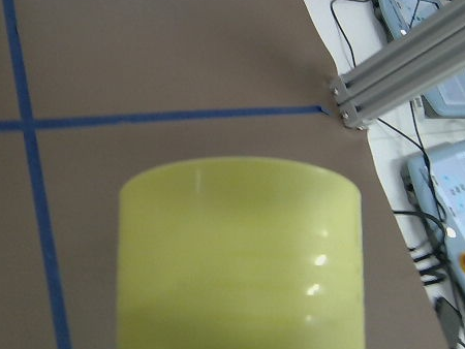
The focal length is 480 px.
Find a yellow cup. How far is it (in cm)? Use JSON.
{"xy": [241, 272], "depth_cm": 11.7}
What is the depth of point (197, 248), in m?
0.121
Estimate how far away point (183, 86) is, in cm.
48.8
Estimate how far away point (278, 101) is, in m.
0.547
